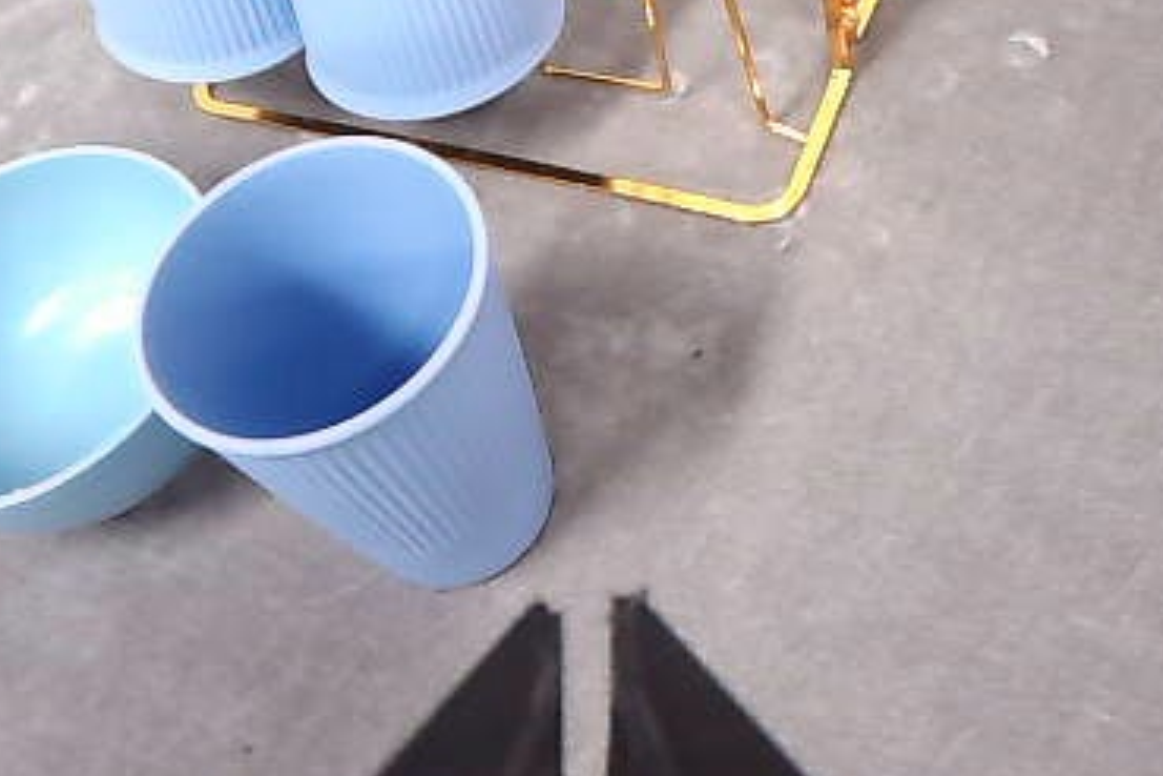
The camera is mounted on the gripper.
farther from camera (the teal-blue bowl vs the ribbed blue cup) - the teal-blue bowl
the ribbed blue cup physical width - 76 millimetres
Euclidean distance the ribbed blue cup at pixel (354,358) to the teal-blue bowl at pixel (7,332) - 140 millimetres
